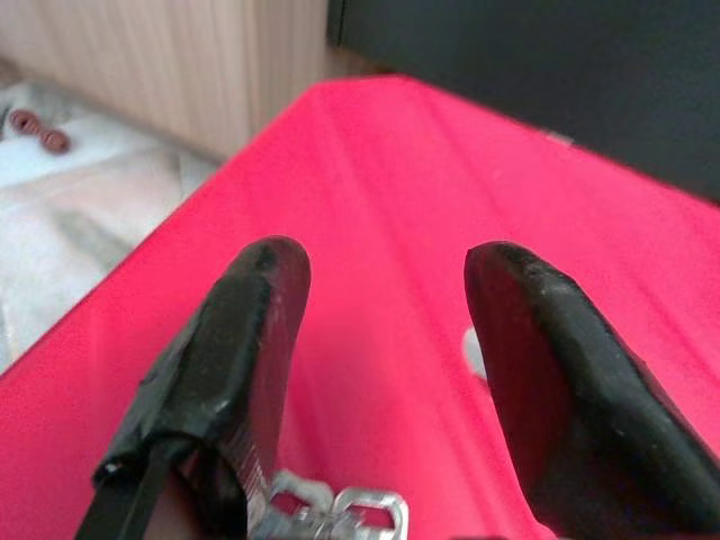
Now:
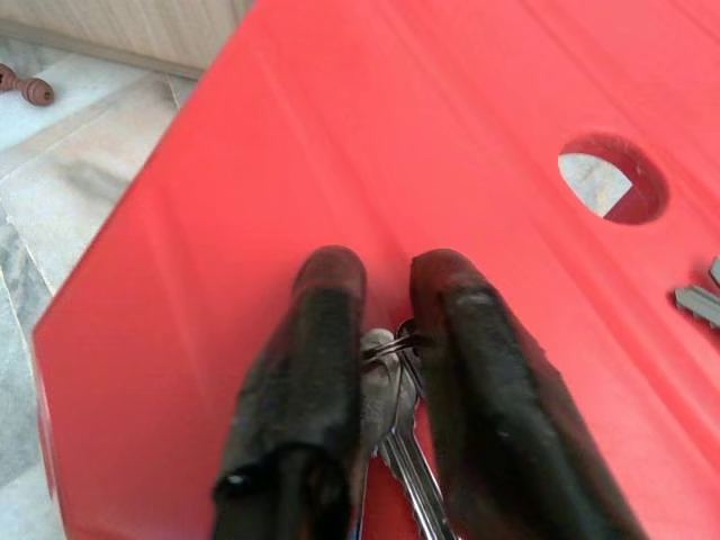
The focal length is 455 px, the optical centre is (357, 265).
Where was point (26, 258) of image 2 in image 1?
out of view
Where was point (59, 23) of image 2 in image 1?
[93, 89]
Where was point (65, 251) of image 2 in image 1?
[35, 293]
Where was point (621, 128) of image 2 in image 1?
hidden
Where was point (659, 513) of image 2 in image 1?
out of view
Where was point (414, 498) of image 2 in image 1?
out of view
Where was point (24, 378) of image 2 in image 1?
out of view
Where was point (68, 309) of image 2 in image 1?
out of view
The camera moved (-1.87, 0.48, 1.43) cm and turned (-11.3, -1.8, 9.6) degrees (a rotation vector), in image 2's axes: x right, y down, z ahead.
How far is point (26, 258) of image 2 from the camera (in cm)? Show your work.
Same point in image 1: out of view, so can't triangulate
Depth ~ 59.2 cm
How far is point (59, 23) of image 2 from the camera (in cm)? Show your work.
Same point in image 1: (93, 89)
Lens distortion: small
Without the rotation = (93, 89) rotated by (11.3, 1.8, -9.6) degrees = (54, 32)
Shift in y = 32 - 23 = 9 px, too small to triangulate
Depth ~ 62.5 cm
